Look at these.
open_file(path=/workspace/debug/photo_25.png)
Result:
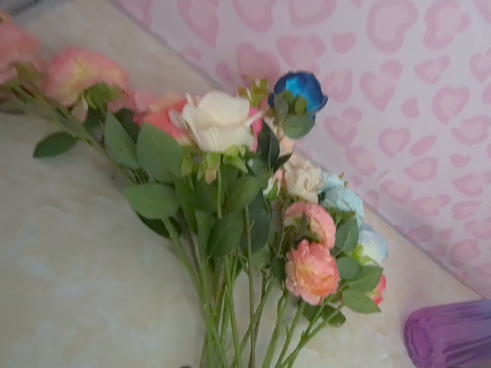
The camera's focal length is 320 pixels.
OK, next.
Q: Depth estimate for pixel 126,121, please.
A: around 37.0 centimeters
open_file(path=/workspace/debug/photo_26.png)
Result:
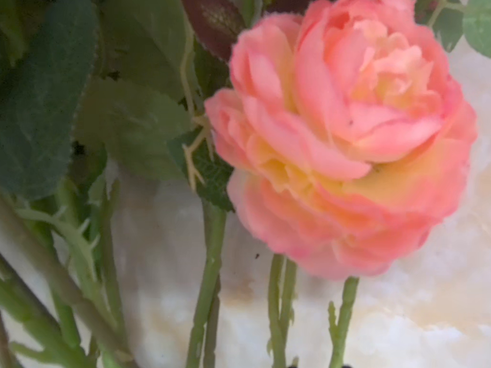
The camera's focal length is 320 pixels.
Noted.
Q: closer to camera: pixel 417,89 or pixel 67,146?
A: pixel 417,89
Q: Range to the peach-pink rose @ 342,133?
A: around 6.6 centimeters
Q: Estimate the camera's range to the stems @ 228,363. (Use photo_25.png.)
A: around 34.4 centimeters
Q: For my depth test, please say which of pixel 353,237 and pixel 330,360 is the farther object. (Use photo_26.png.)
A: pixel 330,360
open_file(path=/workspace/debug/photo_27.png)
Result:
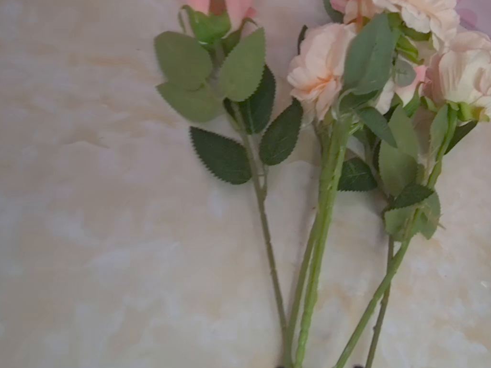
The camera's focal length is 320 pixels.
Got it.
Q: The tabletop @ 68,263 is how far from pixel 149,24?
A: around 17.5 centimeters
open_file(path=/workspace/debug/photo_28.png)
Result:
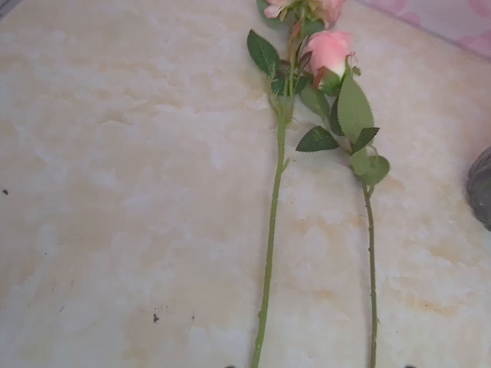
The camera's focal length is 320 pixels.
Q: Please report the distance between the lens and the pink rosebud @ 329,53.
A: around 32.5 centimeters
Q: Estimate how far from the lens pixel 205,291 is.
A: around 25.7 centimeters
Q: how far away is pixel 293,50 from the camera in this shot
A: around 34.0 centimeters
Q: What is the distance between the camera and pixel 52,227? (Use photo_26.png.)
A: around 12.5 centimeters
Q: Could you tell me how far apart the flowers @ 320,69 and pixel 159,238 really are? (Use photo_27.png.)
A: around 14.8 centimeters
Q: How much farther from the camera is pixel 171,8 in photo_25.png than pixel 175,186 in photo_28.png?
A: 23.5 centimeters
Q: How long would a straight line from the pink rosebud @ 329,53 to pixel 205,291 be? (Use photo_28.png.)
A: around 24.2 centimeters
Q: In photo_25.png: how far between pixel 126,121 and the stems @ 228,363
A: around 25.8 centimeters
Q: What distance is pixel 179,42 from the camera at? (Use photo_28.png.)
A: around 36.7 centimeters
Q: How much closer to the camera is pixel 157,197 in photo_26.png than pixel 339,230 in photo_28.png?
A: 13.0 centimeters
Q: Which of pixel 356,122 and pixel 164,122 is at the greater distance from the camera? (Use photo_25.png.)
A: pixel 356,122
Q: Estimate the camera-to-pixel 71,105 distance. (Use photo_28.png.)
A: around 32.4 centimeters
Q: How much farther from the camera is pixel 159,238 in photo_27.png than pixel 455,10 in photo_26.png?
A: 12.2 centimeters
